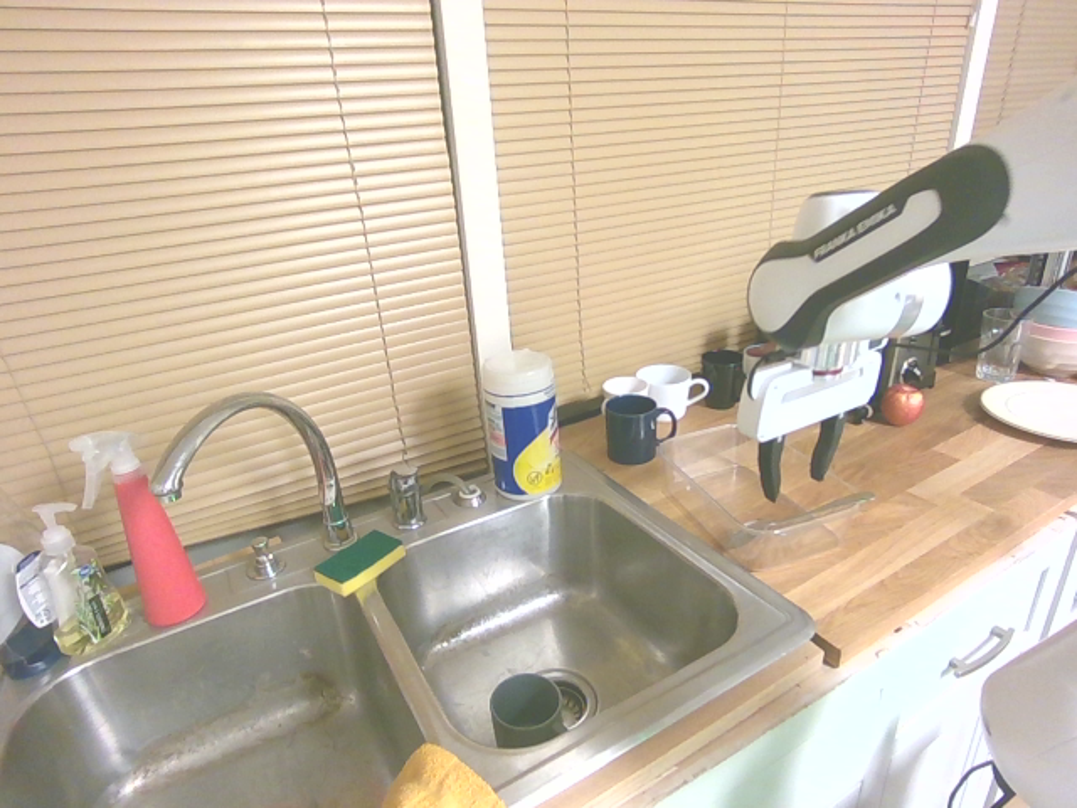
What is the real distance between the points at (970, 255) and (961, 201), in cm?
4.4
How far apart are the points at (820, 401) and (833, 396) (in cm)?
2.2
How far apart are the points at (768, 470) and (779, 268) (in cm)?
27.9
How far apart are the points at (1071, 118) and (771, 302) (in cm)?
24.0
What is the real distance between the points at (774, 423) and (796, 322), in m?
0.177
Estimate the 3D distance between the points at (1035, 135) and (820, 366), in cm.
32.6
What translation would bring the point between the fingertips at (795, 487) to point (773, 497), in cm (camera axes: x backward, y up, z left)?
3.0, -0.8, 3.8
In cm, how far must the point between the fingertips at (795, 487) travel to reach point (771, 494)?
5.0
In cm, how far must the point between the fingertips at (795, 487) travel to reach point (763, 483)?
5.3
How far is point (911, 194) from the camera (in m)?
0.462
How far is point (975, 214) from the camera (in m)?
0.425
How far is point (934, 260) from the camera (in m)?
0.467
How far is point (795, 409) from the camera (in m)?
0.733
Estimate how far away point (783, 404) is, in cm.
72.0
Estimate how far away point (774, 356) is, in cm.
70.9
